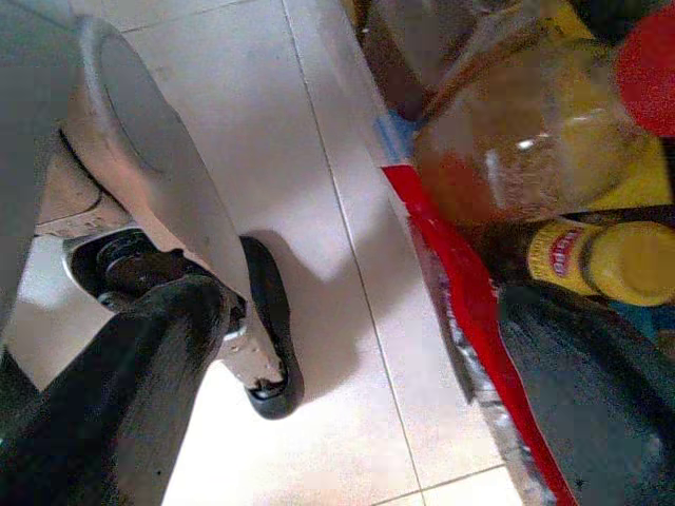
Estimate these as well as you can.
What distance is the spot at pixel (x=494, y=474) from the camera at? about 60 centimeters
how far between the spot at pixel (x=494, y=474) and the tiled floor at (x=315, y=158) about 51 centimeters
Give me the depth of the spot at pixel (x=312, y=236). about 58 centimeters
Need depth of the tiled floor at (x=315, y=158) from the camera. about 57 centimeters
